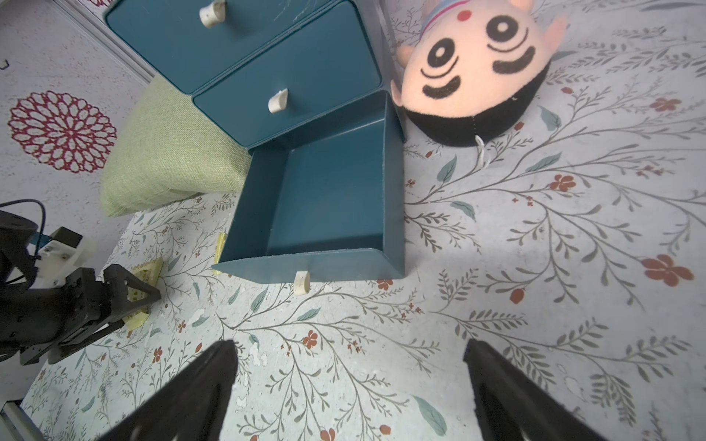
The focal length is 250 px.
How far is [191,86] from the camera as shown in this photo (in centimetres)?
23.8

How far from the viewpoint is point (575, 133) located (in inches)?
8.31

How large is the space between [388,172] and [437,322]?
12.3 centimetres

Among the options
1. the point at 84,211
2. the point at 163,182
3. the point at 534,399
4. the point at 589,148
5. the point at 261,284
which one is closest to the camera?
the point at 534,399

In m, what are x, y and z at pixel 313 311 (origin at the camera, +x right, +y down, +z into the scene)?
(-0.037, 0.091, 0.252)

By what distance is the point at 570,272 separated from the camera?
17.2cm

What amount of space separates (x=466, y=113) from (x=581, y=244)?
12.3 cm

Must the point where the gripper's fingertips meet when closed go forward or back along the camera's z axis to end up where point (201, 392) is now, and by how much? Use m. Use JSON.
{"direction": "back", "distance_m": 0.018}

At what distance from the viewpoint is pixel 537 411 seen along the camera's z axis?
6.4cm

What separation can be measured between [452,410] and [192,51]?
33.0cm

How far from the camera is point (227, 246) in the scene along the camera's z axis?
0.884 ft

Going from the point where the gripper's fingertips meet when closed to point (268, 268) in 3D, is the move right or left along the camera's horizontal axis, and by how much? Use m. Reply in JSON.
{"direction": "left", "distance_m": 0.080}

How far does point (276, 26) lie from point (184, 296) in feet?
1.165

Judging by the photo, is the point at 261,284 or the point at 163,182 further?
the point at 163,182

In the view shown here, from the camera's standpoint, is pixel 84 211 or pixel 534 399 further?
pixel 84 211

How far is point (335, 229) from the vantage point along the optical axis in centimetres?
28.1

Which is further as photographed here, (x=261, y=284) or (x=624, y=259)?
(x=261, y=284)

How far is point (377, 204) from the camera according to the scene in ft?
0.890

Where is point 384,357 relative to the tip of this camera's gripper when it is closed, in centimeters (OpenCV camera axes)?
(2.7, 5.7, 10.7)

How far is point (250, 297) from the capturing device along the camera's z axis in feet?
0.990

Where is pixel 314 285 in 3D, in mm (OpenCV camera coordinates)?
(-39, 70, 266)

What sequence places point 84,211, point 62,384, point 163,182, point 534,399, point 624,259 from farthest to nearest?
point 84,211, point 62,384, point 163,182, point 624,259, point 534,399

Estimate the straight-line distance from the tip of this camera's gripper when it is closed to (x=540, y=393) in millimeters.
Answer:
59

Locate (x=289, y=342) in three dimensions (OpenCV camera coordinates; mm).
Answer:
(-60, 119, 248)

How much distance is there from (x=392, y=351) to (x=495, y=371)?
134mm

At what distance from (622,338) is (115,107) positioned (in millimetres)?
993

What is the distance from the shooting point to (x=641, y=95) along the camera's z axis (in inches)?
7.89
